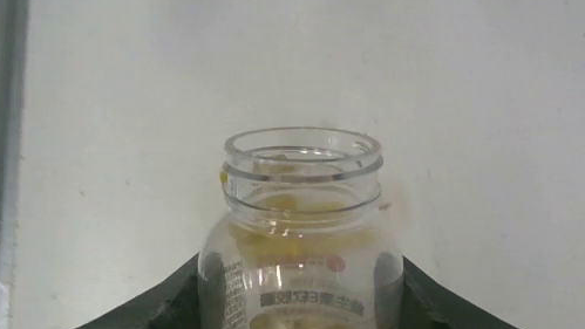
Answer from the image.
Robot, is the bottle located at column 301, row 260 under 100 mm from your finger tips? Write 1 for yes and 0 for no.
1
